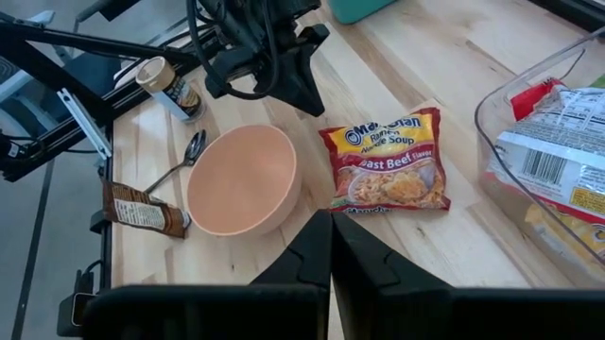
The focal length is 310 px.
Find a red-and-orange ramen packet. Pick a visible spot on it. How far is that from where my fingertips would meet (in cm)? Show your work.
Where the fingertips would meet: at (332, 223), depth: about 10.9 cm
Red-and-orange ramen packet: at (388, 168), depth: about 32.6 cm
Forward = object depth - fingertip depth = 32.6 - 10.9 = 21.7 cm
Right of the fingertips: about 8.1 cm
Down from the fingertips: about -2.1 cm
Straight-line distance = sqrt(forward^2 + right^2 + down^2) = sqrt(21.7^2 + 8.1^2 + (-2.1)^2) = 23.3 cm
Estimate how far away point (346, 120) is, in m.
0.44
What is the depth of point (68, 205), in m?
1.98
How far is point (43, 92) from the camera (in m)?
1.35
